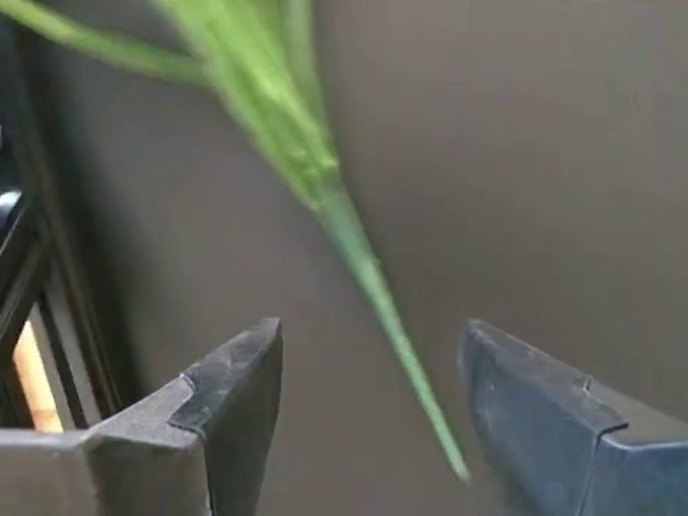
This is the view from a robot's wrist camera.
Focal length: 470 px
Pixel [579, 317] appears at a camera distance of 179mm.
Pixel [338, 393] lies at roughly 199mm from the camera.
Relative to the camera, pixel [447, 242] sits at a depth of 182mm.
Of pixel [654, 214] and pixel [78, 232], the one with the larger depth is pixel [78, 232].
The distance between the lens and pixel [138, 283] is 204mm.
